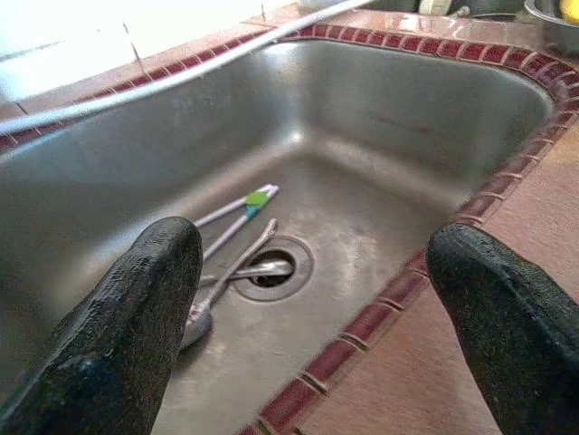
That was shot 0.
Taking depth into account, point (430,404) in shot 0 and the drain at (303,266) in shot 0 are 25.9 cm apart.
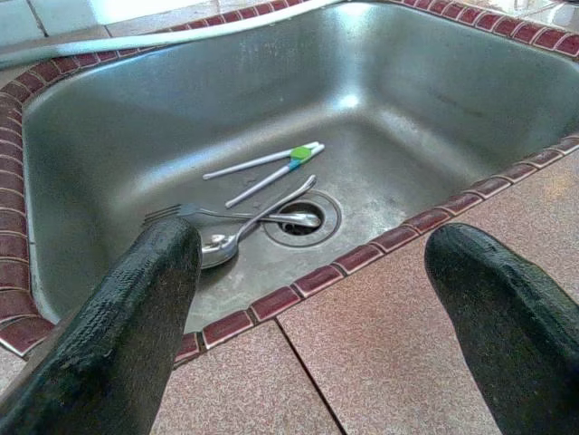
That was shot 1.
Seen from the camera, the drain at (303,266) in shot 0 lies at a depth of 36.0 cm.
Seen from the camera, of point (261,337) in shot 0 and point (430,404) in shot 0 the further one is point (261,337) in shot 0.
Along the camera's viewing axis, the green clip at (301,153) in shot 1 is 44.9 cm out.
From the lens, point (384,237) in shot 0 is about 37.3 cm away.
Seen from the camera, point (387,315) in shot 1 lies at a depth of 12.9 cm.
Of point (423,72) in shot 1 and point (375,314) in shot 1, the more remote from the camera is point (423,72) in shot 1.
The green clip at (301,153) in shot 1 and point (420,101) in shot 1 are 15.2 cm apart.
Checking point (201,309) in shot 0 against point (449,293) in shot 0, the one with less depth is point (449,293) in shot 0.
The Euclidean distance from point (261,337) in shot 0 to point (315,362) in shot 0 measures 20.0 cm.
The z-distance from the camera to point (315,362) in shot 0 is 11.9 cm.
